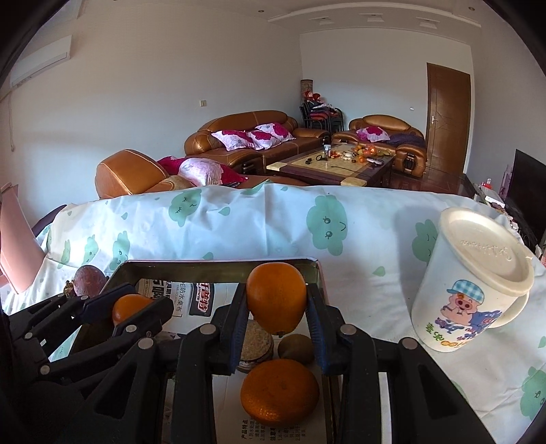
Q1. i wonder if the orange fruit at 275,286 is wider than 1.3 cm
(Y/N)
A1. Y

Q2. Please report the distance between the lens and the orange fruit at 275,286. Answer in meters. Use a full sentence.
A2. In this image, the depth of the orange fruit at 275,286 is roughly 0.103 m.

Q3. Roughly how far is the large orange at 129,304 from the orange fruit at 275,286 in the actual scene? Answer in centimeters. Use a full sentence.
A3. The 3D distance between the large orange at 129,304 and the orange fruit at 275,286 comes to 11.0 cm.

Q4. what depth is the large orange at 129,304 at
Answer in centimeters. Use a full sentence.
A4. Measured from the camera, the large orange at 129,304 is 11.9 cm away.

